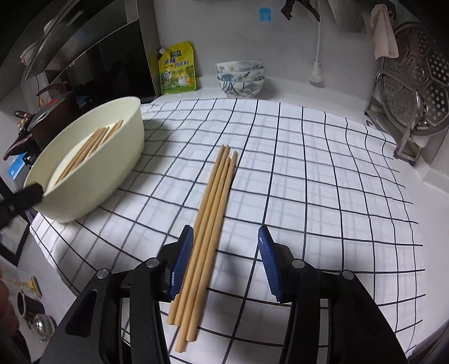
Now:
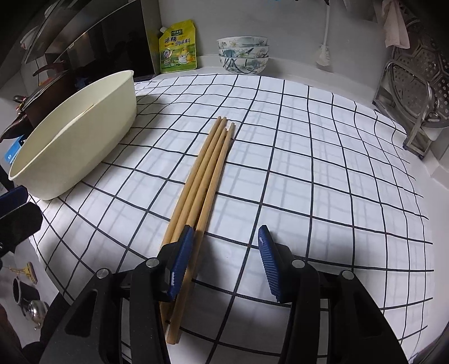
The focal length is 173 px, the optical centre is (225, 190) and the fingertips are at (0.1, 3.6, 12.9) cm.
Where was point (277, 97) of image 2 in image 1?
[274, 121]
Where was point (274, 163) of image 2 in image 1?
[273, 188]
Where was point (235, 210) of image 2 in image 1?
[242, 231]
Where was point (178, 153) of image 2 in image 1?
[189, 182]
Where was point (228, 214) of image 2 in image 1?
[237, 235]
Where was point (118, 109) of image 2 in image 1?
[131, 139]
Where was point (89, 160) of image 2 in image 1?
[107, 186]
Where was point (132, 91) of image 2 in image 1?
[140, 119]
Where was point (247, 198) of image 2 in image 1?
[251, 220]
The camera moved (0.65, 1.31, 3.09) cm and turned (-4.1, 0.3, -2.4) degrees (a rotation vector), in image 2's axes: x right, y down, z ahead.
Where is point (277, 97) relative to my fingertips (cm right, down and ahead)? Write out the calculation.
Match in image 1: (274, 121)
Lens distortion: too large to triangulate
Estimated depth: about 26.7 cm
Right of the camera: about 9.3 cm
Down from the camera: about -16.7 cm
Offset = (right, down, depth) - fingertips = (9.3, -16.7, 26.7) - (0.1, 3.6, 12.9) = (9.2, -20.3, 13.8) cm
Between the fingers? no
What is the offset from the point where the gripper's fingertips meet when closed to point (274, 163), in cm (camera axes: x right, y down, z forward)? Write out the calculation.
Match in image 1: (273, 188)
Lens distortion: small
With the camera's turn undone = (273, 188) rotated by (4.1, -0.3, 2.4) degrees = (272, 178)
Disparity in y = 178 - 163 = 15 px
Pixels from centre = 178 - 190 = -12 px
Depth = (focal length * move down - pixels from centre * move ahead) / disparity = (173 * 1.31 - (-12) * 3.09) / 15 = (226.63 - (-37.08)) / 15 = 263.71 / 15 = 17.6 cm
Right of the camera: about 5.2 cm
Down from the camera: about -2.9 cm
Offset = (right, down, depth) - fingertips = (5.2, -2.9, 17.6) - (0.1, 3.6, 12.9) = (5.1, -6.5, 4.7) cm
Between the fingers? no
